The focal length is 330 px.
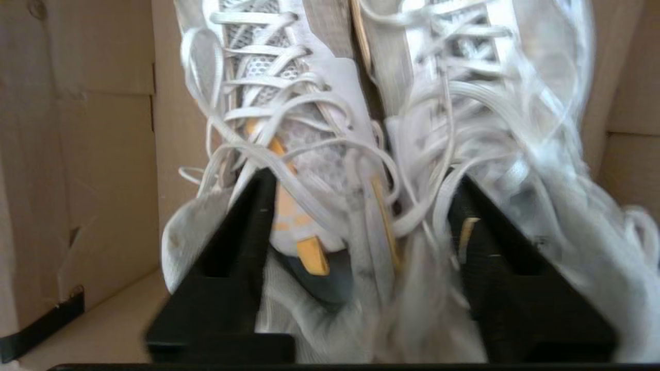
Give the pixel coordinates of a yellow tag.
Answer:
(311, 255)

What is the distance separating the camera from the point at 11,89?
0.564 ft

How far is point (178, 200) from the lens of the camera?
0.284 m

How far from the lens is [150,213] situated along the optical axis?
0.280 meters

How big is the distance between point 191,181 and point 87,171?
0.243 feet

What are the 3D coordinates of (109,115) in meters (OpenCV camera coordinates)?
(-0.155, -0.049, 0.228)

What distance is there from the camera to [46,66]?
0.186m

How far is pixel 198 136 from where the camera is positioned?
10.57 inches

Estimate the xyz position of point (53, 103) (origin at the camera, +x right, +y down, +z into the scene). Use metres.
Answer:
(-0.164, -0.049, 0.193)

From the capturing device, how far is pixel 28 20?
17.5cm

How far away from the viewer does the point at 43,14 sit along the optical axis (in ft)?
0.593

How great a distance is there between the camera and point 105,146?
9.08 inches
